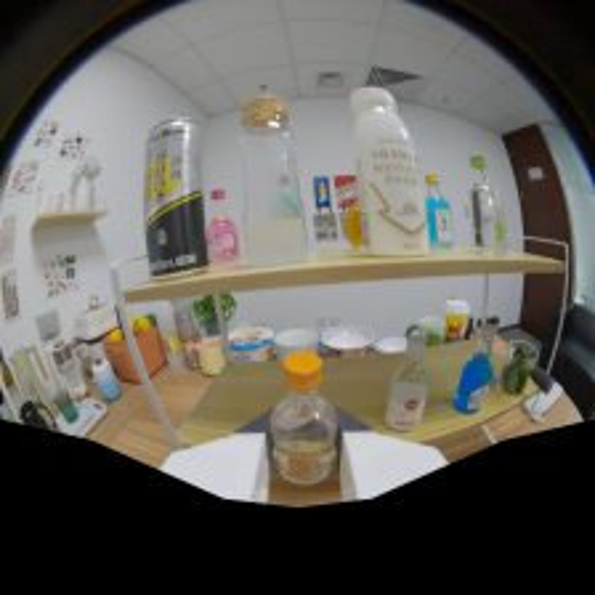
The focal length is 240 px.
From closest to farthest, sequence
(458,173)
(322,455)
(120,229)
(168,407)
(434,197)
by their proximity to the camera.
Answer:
(322,455)
(434,197)
(168,407)
(120,229)
(458,173)

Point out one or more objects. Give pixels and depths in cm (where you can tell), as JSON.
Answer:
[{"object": "blue bottle", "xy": [474, 381], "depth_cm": 17.1}, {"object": "slim clear bottle", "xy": [407, 389]}, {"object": "small clear bottle", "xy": [304, 428]}, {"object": "white bottle", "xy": [386, 171], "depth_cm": 13.1}, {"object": "tall clear jar", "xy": [272, 184]}, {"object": "pink bottle", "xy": [221, 229], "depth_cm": 26.1}]

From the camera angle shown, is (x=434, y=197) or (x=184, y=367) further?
(x=184, y=367)

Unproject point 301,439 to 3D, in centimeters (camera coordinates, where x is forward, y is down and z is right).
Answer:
(9.5, 6.6, 0.2)

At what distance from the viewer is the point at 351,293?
1981 mm

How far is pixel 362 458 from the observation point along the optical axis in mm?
68

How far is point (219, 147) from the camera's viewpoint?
174.2 cm

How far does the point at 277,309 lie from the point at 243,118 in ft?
6.36

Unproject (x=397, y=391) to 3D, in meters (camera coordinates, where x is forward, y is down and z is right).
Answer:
(0.183, 0.083, 0.089)

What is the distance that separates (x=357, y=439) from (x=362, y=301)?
1.98m

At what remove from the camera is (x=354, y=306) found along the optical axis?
200.5 centimetres

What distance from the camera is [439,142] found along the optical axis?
5.104 feet

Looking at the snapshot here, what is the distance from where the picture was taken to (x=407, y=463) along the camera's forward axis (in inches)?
2.27

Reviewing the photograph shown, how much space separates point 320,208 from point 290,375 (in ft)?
6.30

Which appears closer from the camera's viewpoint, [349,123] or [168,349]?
[168,349]

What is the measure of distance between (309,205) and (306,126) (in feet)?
2.62

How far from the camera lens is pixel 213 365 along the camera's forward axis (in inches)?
23.93

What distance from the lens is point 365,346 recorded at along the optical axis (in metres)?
0.57
